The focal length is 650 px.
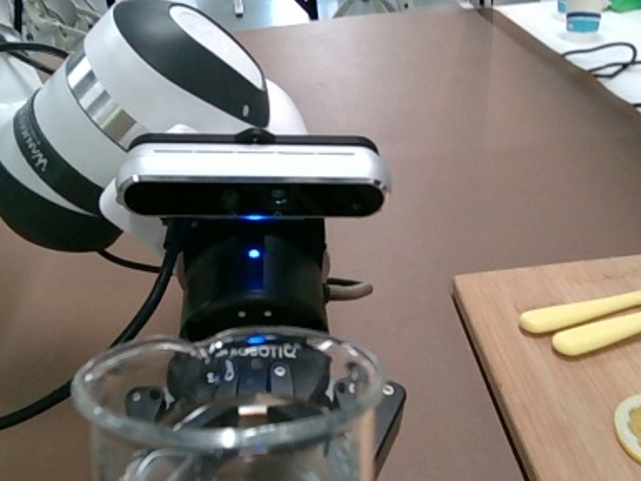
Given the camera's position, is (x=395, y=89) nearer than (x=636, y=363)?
No

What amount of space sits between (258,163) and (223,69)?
3.61 inches

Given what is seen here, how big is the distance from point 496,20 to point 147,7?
1.131 m

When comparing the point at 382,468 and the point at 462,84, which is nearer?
the point at 382,468

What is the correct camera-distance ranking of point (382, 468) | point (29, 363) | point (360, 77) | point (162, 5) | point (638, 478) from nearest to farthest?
point (162, 5) < point (638, 478) < point (382, 468) < point (29, 363) < point (360, 77)

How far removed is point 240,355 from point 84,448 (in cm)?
31.0

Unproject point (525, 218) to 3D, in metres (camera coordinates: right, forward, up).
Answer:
(0.197, 0.625, 0.021)

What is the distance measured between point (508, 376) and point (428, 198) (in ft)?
0.935

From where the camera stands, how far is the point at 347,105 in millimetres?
940

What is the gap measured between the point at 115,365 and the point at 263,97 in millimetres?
210

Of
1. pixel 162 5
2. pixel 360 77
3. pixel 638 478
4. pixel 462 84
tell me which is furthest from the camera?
pixel 360 77

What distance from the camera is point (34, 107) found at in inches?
12.97

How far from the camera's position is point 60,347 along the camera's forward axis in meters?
0.516

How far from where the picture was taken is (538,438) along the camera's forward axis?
1.244 feet

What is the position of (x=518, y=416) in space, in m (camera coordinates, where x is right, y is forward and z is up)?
(0.119, 0.394, -0.107)

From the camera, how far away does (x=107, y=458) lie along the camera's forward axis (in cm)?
11.5

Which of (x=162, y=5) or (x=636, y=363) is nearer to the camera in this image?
(x=162, y=5)

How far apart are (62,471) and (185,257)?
0.678ft

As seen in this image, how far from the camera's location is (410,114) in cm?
89.1

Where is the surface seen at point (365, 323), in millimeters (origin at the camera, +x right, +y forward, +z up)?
(35, 510, -65)

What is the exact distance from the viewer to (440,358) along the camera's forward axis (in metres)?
0.469

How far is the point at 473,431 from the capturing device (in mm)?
408

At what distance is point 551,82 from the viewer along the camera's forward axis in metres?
0.954
